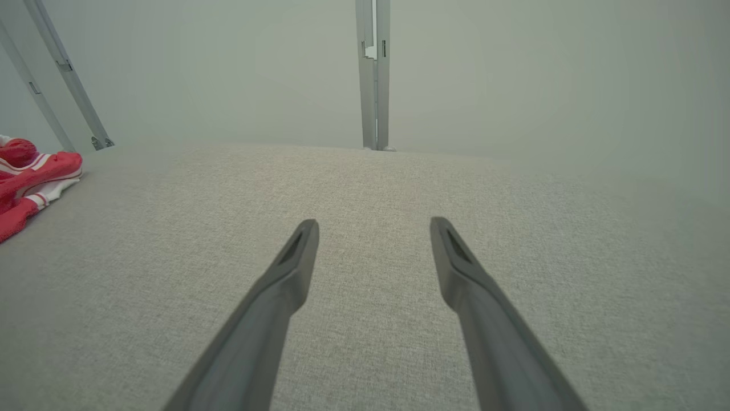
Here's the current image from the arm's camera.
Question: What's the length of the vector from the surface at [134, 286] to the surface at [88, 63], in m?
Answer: ~1.038 m

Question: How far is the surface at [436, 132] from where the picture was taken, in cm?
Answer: ~74.6 cm

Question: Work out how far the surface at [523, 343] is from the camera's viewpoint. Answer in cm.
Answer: ~6.2 cm

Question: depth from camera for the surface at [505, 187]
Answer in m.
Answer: ~0.347 m

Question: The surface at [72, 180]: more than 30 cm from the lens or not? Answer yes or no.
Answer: yes

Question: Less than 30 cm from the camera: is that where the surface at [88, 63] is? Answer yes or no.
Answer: no

